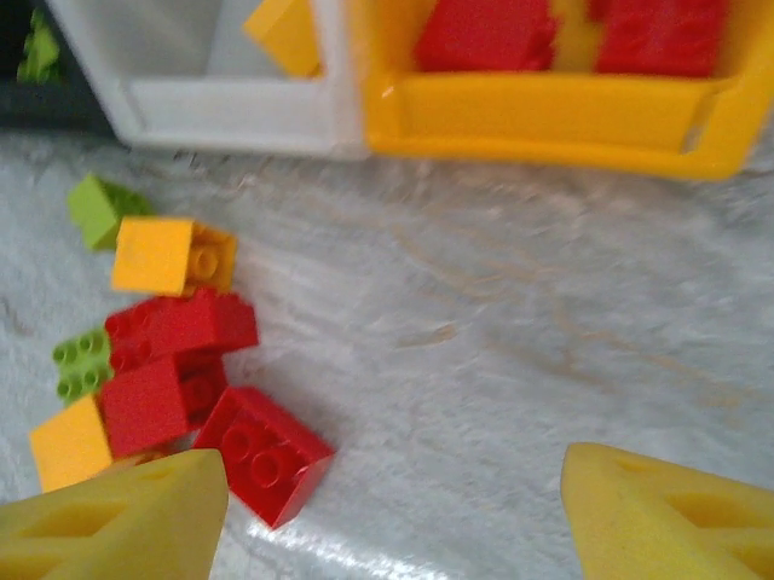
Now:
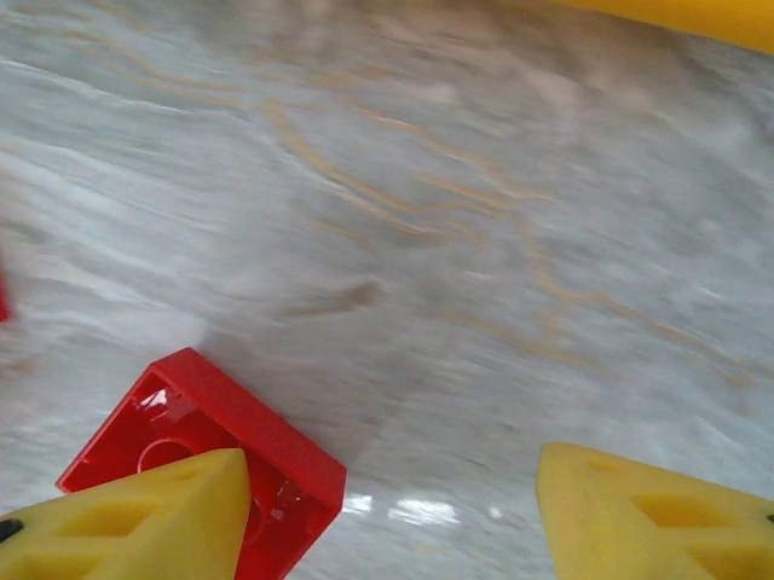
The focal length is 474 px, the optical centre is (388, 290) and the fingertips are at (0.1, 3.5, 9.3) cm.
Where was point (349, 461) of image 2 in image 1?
[433, 440]
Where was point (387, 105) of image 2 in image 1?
[461, 221]
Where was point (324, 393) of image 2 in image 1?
[421, 393]
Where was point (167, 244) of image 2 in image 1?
[337, 304]
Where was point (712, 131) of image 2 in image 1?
[684, 222]
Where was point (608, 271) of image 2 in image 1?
[611, 317]
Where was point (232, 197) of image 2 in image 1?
[373, 277]
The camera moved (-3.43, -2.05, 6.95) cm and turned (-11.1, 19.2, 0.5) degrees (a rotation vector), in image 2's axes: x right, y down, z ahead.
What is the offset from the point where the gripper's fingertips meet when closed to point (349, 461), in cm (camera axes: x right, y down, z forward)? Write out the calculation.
Same point in image 1: (433, 440)
Lens distortion: small
Corrected for the turn = (433, 440) rotated by (11.1, -19.2, -0.5) degrees = (274, 346)
Disparity in y = 346 − 461 = -115 px
Pixels from centre = 346 − 290 = 56 px
Depth = (focal length × move down − pixels from centre × move ahead) ÷ disparity = (474 × (-2.05) − 56 × 6.95) ÷ (-115) = (-971.7 − 389.2) ÷ (-115) = -1360.9 ÷ (-115) = 11.8 cm
Right of the camera = (x − centre x) × depth ÷ focal length = (349 − 388) × 11.8 ÷ 474 = -1.0 cm
Down from the camera = (y − centre y) × depth ÷ focal length = (461 − 290) × 11.8 ÷ 474 = 4.3 cm
From the fingertips = (right, down, depth) − fingertips = (-1.0, 4.3, 11.8) − (0.1, 3.5, 9.3) = (-1.1, 0.8, 2.5) cm
Would the fingertips close on that exact spot? no
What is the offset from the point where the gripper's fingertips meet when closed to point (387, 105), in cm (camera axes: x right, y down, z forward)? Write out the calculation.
Same point in image 1: (461, 221)
Lens distortion: small
Corrected for the turn = (461, 221) rotated by (11.1, -19.2, -0.5) degrees = (299, 122)
Disparity in x = 299 − 387 = -88 px
Pixels from centre = 299 − 388 = -89 px
Depth = (focal length × move right − pixels from centre × move ahead) ÷ disparity = (474 × (-3.43) − (-89) × 6.95) ÷ (-88) = (-1625.82 − (-618.55)) ÷ (-88) = -1007.27 ÷ (-88) = 11.4 cm
Right of the camera = (x − centre x) × depth ÷ focal length = (387 − 388) × 11.4 ÷ 474 = 0.0 cm
Down from the camera = (y − centre y) × depth ÷ focal length = (105 − 290) × 11.4 ÷ 474 = -4.4 cm
From the fingertips = (right, down, depth) − fingertips = (0.0, -4.4, 11.4) − (0.1, 3.5, 9.3) = (-0.1, -7.9, 2.1) cm
Would the fingertips close on that exact spot? no
